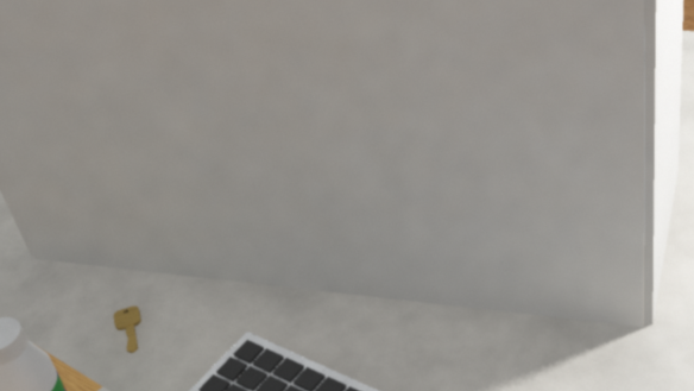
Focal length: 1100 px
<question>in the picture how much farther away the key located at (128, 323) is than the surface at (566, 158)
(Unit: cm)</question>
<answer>16.3 cm</answer>
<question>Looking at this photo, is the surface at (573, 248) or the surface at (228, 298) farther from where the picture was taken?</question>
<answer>The surface at (228, 298)</answer>
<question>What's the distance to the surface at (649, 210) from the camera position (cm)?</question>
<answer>71.3 cm</answer>
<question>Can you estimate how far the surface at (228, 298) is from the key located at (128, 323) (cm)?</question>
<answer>8.0 cm</answer>
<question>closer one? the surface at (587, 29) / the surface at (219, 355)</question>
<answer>The surface at (587, 29)</answer>
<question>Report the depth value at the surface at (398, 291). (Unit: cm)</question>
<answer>83.5 cm</answer>
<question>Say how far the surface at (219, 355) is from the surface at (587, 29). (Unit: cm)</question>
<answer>37.2 cm</answer>
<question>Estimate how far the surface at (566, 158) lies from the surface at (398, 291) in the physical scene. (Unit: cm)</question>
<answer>19.2 cm</answer>
